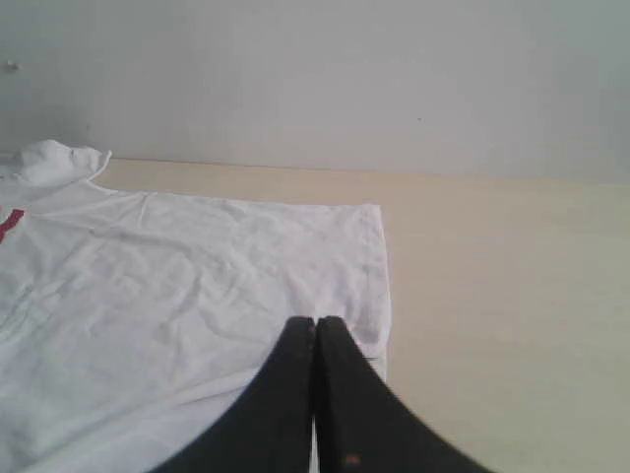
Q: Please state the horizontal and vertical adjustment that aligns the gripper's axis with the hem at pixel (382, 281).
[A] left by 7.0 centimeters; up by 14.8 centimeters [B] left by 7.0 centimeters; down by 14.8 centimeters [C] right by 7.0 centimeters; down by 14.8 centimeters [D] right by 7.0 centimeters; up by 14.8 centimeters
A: C
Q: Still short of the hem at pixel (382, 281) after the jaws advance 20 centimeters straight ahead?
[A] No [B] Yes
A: B
